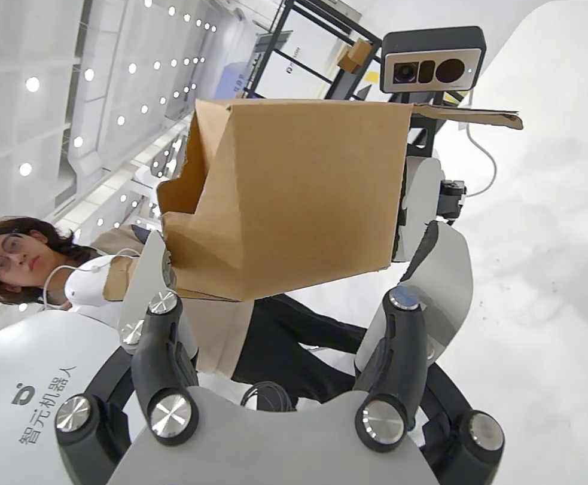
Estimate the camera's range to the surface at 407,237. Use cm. about 17.0 centimetres
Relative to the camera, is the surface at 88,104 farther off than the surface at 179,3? no
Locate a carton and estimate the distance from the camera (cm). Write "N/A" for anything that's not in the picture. 291,197, 12.0 centimetres
